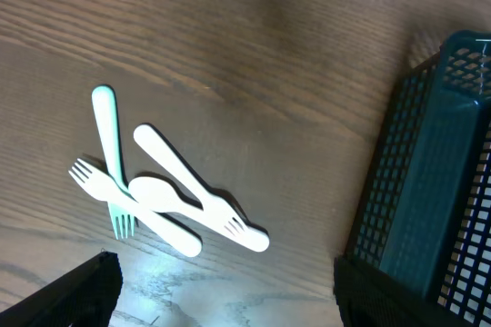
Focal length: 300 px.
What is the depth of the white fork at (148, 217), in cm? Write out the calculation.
Actual size ≈ 16.0 cm
Edges: (72, 167), (199, 252)
Size in pixels = √((199 - 72)² + (252 - 167)²) = 153 px
Distance from the camera = focal length × actual size / size in pixels = 300 × 16.0 / 153 = 31.4 cm
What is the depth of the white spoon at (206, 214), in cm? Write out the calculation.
Actual size ≈ 15.9 cm
Edges: (129, 184), (268, 239)
Size in pixels = √((268 - 129)² + (239 - 184)²) = 149 px
Distance from the camera = focal length × actual size / size in pixels = 300 × 15.9 / 149 = 32.0 cm
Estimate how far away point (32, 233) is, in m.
0.314
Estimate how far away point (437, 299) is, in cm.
31.3
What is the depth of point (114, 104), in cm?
31.1
